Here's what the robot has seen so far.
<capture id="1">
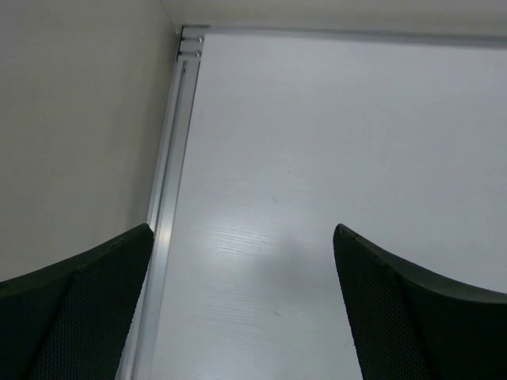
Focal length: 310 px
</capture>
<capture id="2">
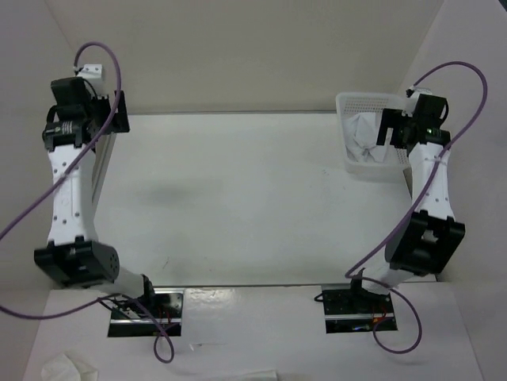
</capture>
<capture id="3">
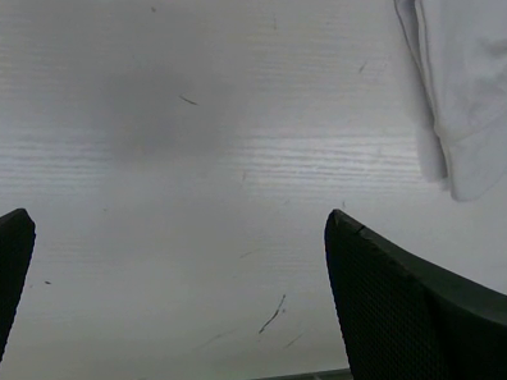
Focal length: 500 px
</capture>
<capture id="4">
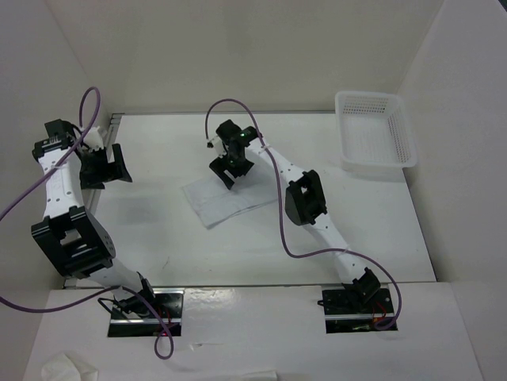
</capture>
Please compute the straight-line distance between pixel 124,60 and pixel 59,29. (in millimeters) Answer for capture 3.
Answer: 39
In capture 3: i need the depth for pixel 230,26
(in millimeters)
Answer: 287
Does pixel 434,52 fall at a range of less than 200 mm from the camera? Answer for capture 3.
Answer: No.
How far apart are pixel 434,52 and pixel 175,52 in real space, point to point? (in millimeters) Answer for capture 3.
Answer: 174
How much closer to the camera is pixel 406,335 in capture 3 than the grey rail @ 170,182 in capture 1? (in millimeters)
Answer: 401
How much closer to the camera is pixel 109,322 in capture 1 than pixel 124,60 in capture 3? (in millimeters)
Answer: 173
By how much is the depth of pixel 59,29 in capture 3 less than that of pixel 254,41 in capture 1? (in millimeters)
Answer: 260
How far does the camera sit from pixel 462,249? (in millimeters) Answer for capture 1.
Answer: 436
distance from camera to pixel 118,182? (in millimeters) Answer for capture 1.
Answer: 436
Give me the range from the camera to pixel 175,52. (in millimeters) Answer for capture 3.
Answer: 283
